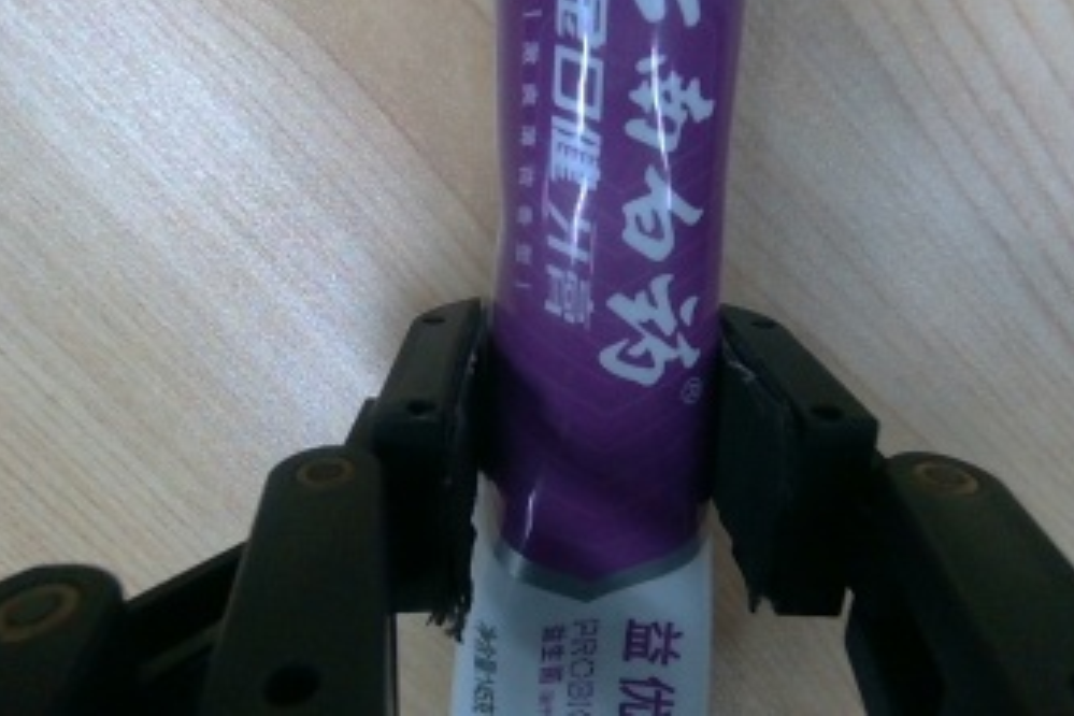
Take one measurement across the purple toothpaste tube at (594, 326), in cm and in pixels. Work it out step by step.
True size ~ 2.4 cm
Edge pixels: (491, 321), (717, 333)
Size in the image = sqrt((717 - 491)**2 + (333 - 321)**2) = 226 px
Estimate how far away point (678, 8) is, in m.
0.064
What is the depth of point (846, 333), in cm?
10.8
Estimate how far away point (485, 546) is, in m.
0.083
